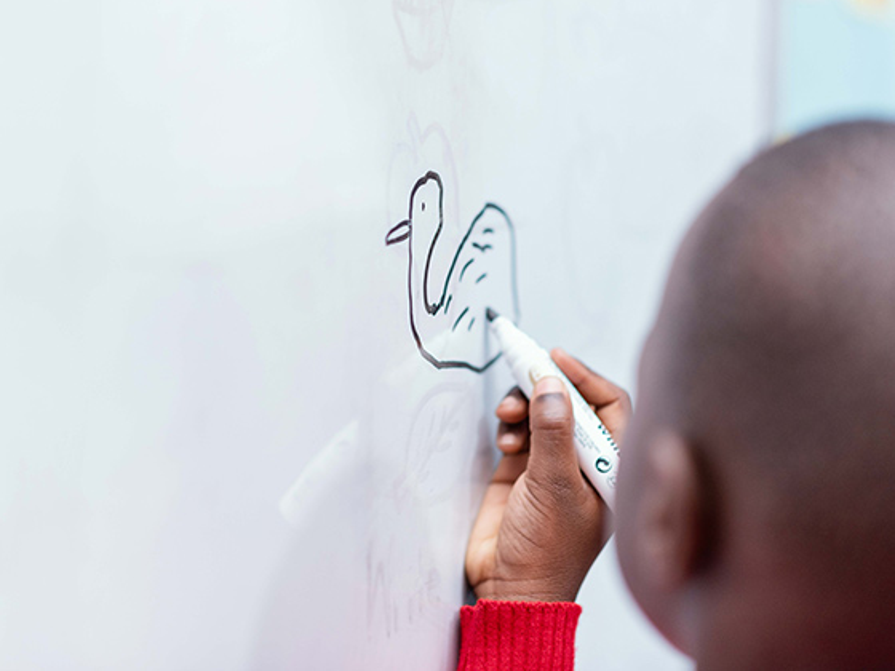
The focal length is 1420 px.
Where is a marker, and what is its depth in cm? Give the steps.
Location: (585, 417)
Opposite edges: (491, 309), (612, 508)
Apparent size = sqrt((612 - 491)**2 + (508 - 309)**2) = 233 px
Physical size ~ 11.0 cm
Distance = focal length * physical size / apparent size = 1420 * 11.0 / 233 = 67.0 cm
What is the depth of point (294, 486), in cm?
53.5
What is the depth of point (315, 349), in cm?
54.0
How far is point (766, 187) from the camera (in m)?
0.467
